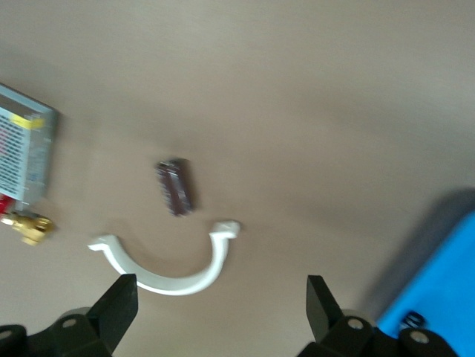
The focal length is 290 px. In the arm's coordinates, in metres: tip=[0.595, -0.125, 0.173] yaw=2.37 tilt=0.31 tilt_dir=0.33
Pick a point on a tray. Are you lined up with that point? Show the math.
Tray: at (438, 290)
Where the gripper would land: (253, 180)
Offset right in the image ≈ 0.224 m
Offset up in the image ≈ -0.132 m
Image right, in the arm's axes = (cos(yaw), sin(yaw)) = (cos(2.37), sin(2.37)) = (-0.717, 0.697)
Image up, in the arm's axes = (-sin(yaw), cos(yaw)) = (-0.697, -0.717)
Move = offset right × image right + offset up × image up = 0.224 × (-0.717, 0.697) + (-0.132) × (-0.697, -0.717) = (-0.069, 0.251) m
New position = tip + move = (0.595, -0.125) + (-0.069, 0.251) = (0.526, 0.126) m
Distance to move = √((-0.069)² + 0.251²) = 0.260 m
Lined up (within 0.02 m)? 0.260 ≥ 0.02, so no
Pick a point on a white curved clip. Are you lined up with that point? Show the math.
White curved clip: at (172, 285)
Where the gripper would land: (253, 180)
Offset right in the image ≈ -0.109 m
Offset up in the image ≈ -0.155 m
Image right, in the arm's axes = (cos(yaw), sin(yaw)) = (cos(2.37), sin(2.37)) = (-0.717, 0.697)
Image up, in the arm's axes = (-sin(yaw), cos(yaw)) = (-0.697, -0.717)
Move = offset right × image right + offset up × image up = -0.109 × (-0.717, 0.697) + (-0.155) × (-0.697, -0.717) = (0.186, 0.035) m
New position = tip + move = (0.595, -0.125) + (0.186, 0.035) = (0.781, -0.090) m
Distance to move = √(0.186² + 0.035²) = 0.189 m
Lined up (within 0.02 m)? 0.189 ≥ 0.02, so no
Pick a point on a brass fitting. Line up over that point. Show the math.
Brass fitting: at (26, 227)
Where the gripper would land: (253, 180)
Offset right in the image ≈ -0.303 m
Offset up in the image ≈ -0.073 m
Image right, in the arm's axes = (cos(yaw), sin(yaw)) = (cos(2.37), sin(2.37)) = (-0.717, 0.697)
Image up, in the arm's axes = (-sin(yaw), cos(yaw)) = (-0.697, -0.717)
Move = offset right × image right + offset up × image up = -0.303 × (-0.717, 0.697) + (-0.073) × (-0.697, -0.717) = (0.268, -0.159) m
New position = tip + move = (0.595, -0.125) + (0.268, -0.159) = (0.863, -0.284) m
Distance to move = √(0.268² + (-0.159)²) = 0.312 m
Already lined up (within 0.02 m)? 0.312 ≥ 0.02, so no
